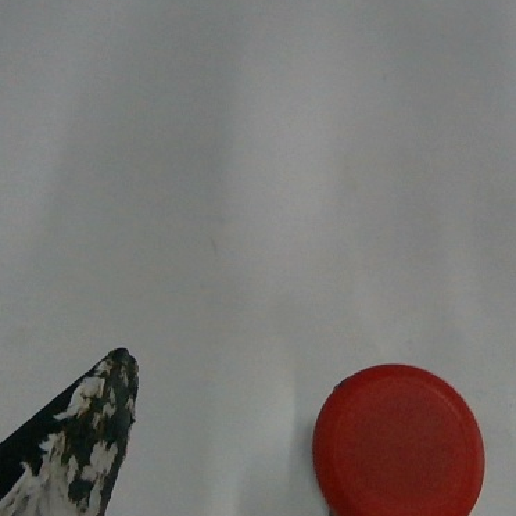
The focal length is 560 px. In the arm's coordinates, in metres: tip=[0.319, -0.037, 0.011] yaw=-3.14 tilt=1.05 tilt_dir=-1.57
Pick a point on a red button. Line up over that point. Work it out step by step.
Red button: at (398, 454)
Going straight down, the gripper lands at: (362, 408)
Error right in the image ≈ 0.007 m
Error up in the image ≈ -0.010 m
Image right, in the arm's axes = (cos(yaw), sin(yaw)) = (cos(-3.14), sin(-3.14)) = (-1.000, -0.002)
Image up, in the arm's axes = (-sin(yaw), cos(yaw)) = (0.002, -1.000)
Move = error right · image right + error up · image up = 0.007 · (-1.000, -0.002) + (-0.010) · (0.002, -1.000) = (-0.007, 0.010) m
Target = tip + move = (0.319, -0.037) + (-0.007, 0.010) = (0.312, -0.027) m
Length of the move = √((-0.007)² + 0.010²) = 0.012 m
Lined up already (within 0.02 m)? 0.012 < 0.02, so yes
